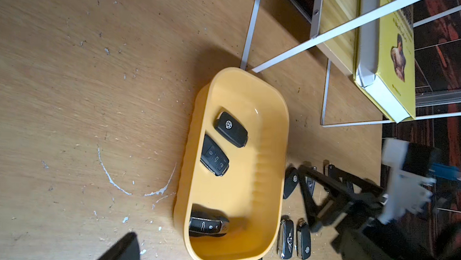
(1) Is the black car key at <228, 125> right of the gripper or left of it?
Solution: left
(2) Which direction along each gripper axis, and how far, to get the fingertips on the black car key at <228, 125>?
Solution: left by 17 mm; down by 78 mm; forward by 253 mm
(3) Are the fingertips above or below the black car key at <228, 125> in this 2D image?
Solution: below
